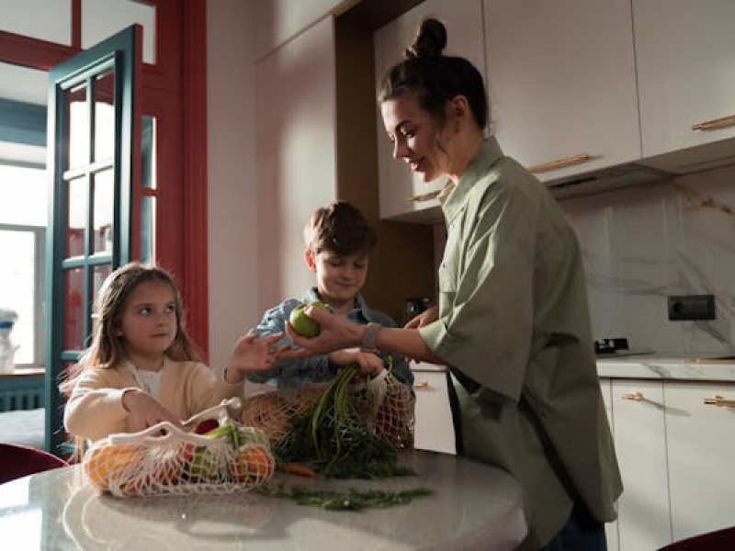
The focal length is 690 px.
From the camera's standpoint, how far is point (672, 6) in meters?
2.09

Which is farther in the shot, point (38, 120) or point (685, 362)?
point (38, 120)

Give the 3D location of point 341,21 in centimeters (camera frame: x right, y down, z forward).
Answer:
(-12, -116, 313)

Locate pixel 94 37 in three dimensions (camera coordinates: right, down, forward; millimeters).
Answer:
(-1277, -1113, 3203)

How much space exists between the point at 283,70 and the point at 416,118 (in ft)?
8.08

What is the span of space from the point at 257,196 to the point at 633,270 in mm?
1910

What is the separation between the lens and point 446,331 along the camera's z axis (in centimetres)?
91

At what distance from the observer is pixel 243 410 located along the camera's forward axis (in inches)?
41.1

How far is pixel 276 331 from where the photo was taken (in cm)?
132

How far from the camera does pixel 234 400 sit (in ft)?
2.95

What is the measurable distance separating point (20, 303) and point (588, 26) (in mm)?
5813

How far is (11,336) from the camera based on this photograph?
6082 millimetres

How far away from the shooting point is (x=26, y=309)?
21.1ft

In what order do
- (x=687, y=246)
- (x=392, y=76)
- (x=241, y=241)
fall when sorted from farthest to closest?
(x=241, y=241)
(x=687, y=246)
(x=392, y=76)

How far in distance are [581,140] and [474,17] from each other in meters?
0.75

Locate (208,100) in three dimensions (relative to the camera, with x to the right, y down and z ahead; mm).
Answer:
(-801, -880, 3447)

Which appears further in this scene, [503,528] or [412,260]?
[412,260]

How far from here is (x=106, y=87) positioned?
2.91 metres

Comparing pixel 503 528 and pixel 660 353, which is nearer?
pixel 503 528

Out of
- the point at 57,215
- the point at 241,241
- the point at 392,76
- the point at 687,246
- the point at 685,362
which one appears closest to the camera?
the point at 392,76

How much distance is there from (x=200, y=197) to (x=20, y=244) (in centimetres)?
396

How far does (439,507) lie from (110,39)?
8.49 ft

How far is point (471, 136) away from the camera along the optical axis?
1119 millimetres
